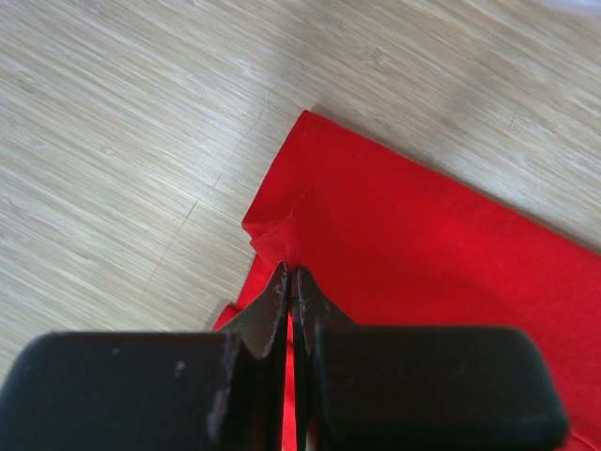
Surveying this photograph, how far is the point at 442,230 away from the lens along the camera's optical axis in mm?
204

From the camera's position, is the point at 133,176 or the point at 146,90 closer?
the point at 146,90

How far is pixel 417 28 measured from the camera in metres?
0.17

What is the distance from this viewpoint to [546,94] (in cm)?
17.1

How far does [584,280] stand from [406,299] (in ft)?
0.31

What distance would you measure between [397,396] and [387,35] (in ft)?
0.59

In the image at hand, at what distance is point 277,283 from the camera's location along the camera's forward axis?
0.12 m

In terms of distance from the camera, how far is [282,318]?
9.2cm

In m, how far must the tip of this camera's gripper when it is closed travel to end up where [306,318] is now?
0.06

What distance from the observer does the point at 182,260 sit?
0.25 meters

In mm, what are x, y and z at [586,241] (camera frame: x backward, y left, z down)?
(-195, -152, 7)

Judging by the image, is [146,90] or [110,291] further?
[110,291]

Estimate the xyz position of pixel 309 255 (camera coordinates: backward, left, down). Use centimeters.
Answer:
(-22.3, -0.5, 1.7)

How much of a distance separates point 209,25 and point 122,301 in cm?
20.7

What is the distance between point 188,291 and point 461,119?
207 millimetres

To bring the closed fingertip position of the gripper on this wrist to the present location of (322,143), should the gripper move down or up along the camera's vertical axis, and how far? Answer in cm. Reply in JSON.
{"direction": "up", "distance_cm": 6.4}

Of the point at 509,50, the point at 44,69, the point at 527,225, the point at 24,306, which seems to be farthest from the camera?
the point at 24,306

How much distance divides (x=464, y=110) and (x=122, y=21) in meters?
0.18

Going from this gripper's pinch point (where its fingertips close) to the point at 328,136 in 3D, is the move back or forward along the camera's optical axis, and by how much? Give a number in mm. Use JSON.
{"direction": "forward", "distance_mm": 49}

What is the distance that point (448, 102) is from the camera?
0.593 ft

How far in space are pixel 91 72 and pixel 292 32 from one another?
0.396ft

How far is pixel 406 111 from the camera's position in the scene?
186 mm

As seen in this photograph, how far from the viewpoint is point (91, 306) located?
292mm

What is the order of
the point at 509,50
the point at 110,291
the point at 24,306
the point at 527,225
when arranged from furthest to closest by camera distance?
the point at 24,306 → the point at 110,291 → the point at 527,225 → the point at 509,50

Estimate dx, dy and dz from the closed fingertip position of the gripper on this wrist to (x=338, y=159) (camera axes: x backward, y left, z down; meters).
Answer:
(-0.051, -0.023, -0.055)

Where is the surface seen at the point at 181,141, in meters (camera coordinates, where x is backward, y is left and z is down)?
(-0.217, 0.071, -0.051)

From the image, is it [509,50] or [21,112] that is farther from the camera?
[21,112]
